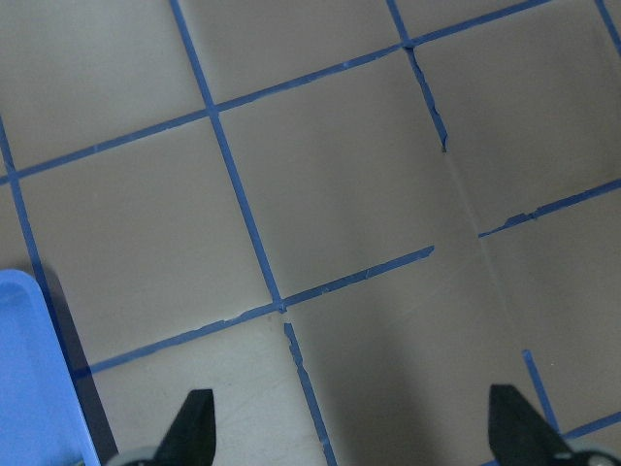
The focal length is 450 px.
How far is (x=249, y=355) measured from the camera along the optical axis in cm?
49.7

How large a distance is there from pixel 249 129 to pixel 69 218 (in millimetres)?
215

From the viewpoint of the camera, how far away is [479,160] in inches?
19.73

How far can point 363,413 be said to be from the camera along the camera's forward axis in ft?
1.655

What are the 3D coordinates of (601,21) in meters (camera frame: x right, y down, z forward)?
(0.315, -0.236, 0.502)

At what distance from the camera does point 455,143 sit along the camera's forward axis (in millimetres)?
499

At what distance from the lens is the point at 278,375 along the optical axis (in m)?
0.499

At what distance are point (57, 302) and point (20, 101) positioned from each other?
21.7 centimetres

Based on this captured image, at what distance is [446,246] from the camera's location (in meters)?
0.503

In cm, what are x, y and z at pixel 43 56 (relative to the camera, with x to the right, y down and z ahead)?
(-29.0, -18.8, 47.9)

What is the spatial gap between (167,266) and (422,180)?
0.962 ft

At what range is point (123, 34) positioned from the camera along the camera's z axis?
481mm

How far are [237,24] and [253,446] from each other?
0.458 metres

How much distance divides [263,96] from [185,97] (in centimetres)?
8.3

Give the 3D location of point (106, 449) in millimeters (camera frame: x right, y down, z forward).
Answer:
(-228, 233, 489)

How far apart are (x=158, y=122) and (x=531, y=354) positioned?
48.3 cm

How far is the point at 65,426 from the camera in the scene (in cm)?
47.6

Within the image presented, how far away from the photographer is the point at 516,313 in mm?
508
